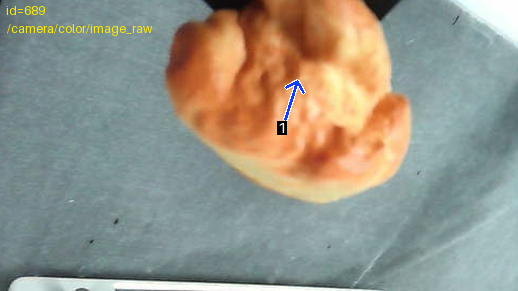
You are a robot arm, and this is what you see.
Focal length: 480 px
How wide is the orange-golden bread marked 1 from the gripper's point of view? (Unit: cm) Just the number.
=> 4.3
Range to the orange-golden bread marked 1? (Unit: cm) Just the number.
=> 8.3
